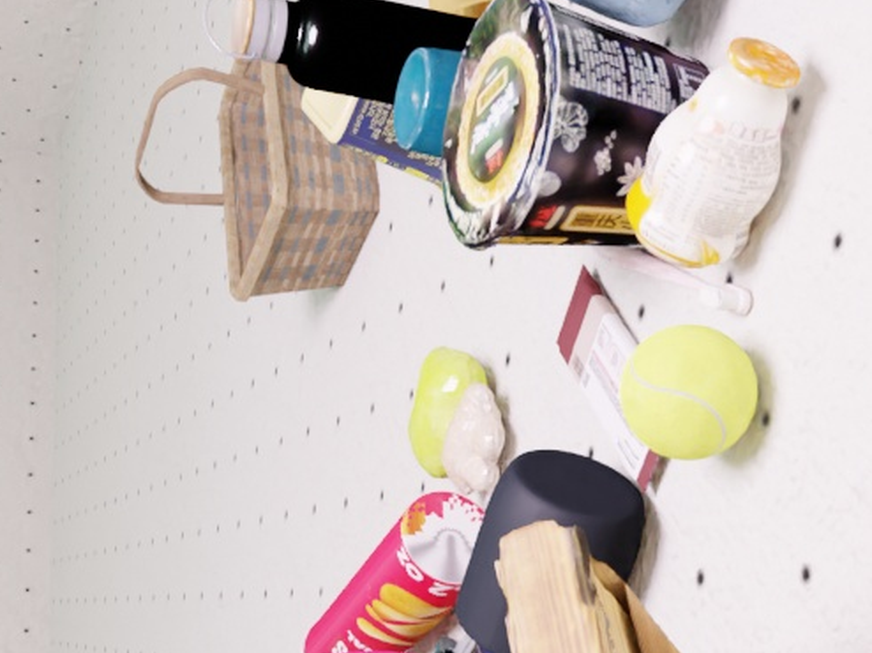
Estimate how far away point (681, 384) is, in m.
0.741
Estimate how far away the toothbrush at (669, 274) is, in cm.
86.9
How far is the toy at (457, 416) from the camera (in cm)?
108.1
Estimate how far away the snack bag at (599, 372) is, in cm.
90.8
